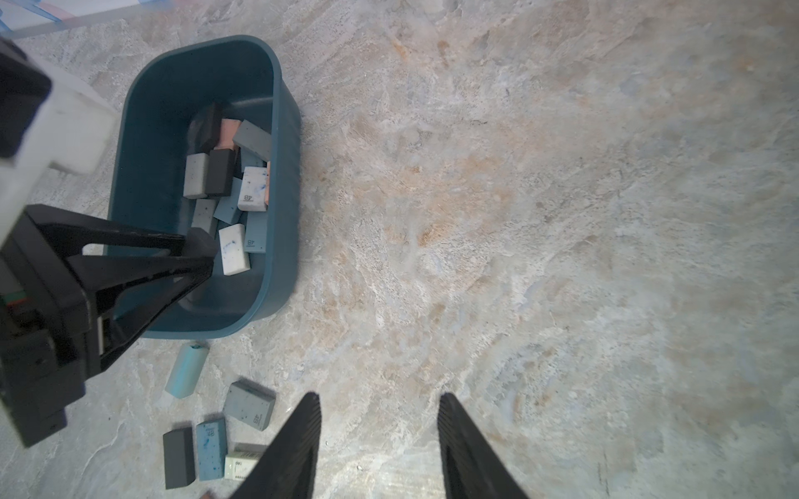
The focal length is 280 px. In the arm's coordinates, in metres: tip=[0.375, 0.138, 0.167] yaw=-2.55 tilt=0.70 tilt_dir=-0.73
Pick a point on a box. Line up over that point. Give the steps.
Box: pixel (285, 172)
Going straight down, the gripper lands at: (418, 352)
Error right in the image ≈ -0.107 m
Error up in the image ≈ 0.139 m
Image right, in the arm's axes = (cos(yaw), sin(yaw)) = (cos(-2.55), sin(-2.55)) = (-0.830, -0.558)
Image up, in the arm's axes = (-sin(yaw), cos(yaw)) = (0.558, -0.830)
Move = error right × image right + error up × image up = -0.107 × (-0.830, -0.558) + 0.139 × (0.558, -0.830) = (0.166, -0.056) m
New position = tip + move = (0.375, 0.138) + (0.166, -0.056) = (0.541, 0.082) m
Distance to move = √(0.166² + (-0.056)²) = 0.175 m
Lined up before the move (within 0.02 m)? 0.175 ≥ 0.02, so no
